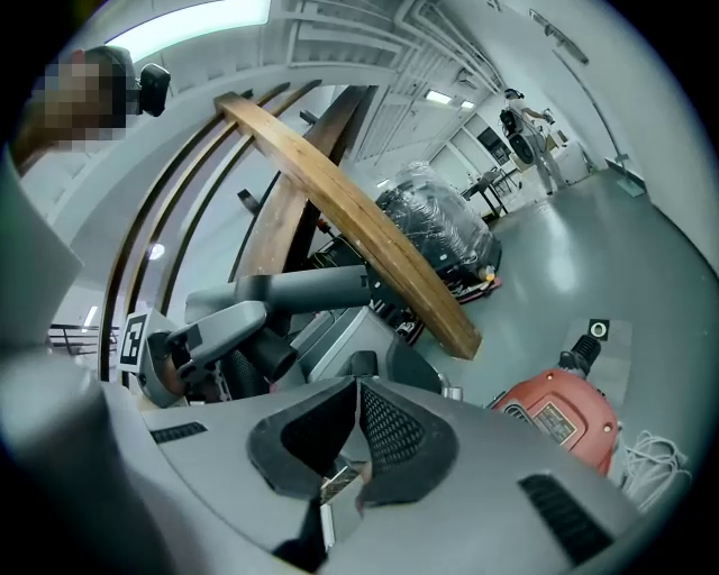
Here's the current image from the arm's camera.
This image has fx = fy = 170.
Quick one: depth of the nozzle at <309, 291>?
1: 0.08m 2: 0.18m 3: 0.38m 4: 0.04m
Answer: 2
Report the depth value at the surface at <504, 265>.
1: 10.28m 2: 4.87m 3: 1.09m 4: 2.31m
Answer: 3
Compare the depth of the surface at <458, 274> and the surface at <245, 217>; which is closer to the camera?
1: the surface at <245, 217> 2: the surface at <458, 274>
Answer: 2
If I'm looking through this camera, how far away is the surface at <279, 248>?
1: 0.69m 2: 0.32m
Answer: 1
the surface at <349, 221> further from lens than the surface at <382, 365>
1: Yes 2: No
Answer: 1
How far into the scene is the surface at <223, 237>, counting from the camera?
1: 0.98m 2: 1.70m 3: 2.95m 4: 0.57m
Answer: 2
